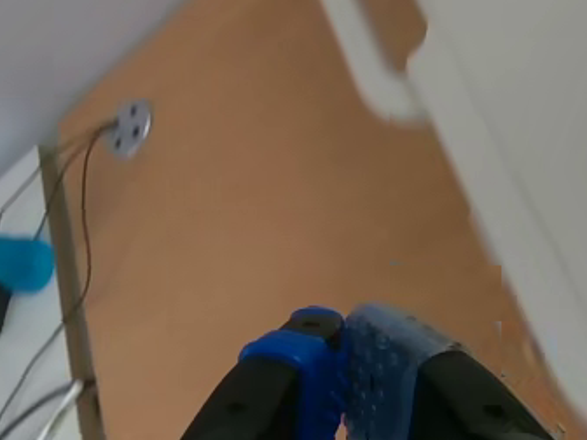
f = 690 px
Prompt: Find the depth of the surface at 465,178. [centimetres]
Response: The camera is separated from the surface at 465,178 by 28.7 cm.

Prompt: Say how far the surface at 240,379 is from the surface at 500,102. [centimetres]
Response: Straight-line distance, the surface at 240,379 to the surface at 500,102: 22.5 cm.

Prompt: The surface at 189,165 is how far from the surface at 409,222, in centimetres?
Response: From the surface at 409,222 to the surface at 189,165 it is 26.9 cm.

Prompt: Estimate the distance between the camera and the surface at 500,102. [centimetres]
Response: Seen from the camera, the surface at 500,102 lies at a depth of 29.2 cm.

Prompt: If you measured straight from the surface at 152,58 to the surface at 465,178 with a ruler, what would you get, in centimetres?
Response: Taking depth into account, the surface at 152,58 and the surface at 465,178 are 60.5 cm apart.

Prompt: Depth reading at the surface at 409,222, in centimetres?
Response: In this image, the depth of the surface at 409,222 is roughly 55.6 cm.

